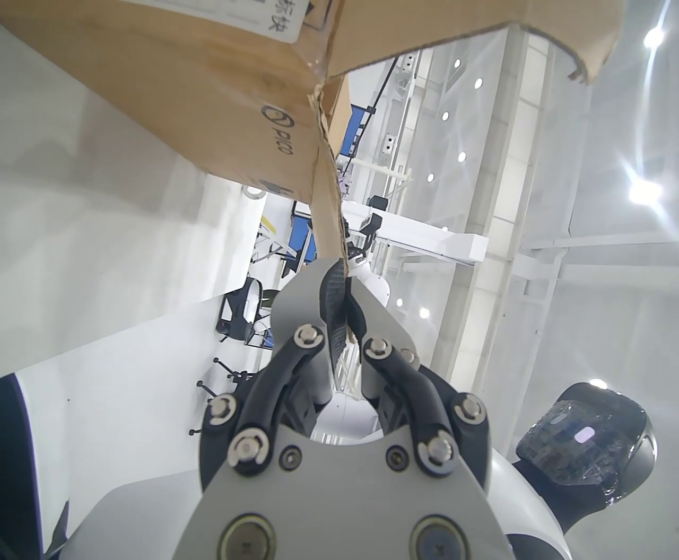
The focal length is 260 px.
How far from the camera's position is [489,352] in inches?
196.24

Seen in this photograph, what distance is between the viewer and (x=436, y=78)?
5.680 meters

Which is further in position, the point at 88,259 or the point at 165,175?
the point at 165,175

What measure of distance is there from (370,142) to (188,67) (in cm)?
644.3

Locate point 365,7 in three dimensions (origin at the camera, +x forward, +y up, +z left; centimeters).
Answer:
(9.5, 11.0, -0.7)

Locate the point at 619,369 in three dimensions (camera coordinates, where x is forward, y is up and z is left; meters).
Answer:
(3.073, -1.193, -3.621)

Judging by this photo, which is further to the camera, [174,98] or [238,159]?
[238,159]

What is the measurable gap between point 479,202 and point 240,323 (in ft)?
16.292

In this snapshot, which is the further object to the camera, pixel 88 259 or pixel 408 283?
pixel 408 283

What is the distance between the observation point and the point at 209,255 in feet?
1.545

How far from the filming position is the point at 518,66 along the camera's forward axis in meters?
4.538

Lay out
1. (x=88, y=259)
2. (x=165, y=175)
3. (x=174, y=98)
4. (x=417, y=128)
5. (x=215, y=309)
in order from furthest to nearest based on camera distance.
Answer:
(x=417, y=128) > (x=215, y=309) > (x=165, y=175) > (x=88, y=259) > (x=174, y=98)

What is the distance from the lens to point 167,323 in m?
1.764

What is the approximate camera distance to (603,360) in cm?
327.5

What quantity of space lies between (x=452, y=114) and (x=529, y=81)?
61.93 inches

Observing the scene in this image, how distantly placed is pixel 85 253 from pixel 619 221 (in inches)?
202.54

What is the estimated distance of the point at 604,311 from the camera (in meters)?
3.381

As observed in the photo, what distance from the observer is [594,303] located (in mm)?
3520

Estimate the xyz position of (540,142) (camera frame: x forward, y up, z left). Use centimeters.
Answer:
(453.9, 258.6, -362.7)

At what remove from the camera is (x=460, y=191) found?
5313 millimetres

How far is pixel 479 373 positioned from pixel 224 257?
226.45 inches

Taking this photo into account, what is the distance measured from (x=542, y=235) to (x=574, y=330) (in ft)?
5.631

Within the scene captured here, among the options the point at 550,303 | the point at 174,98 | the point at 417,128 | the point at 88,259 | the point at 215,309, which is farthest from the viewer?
the point at 417,128
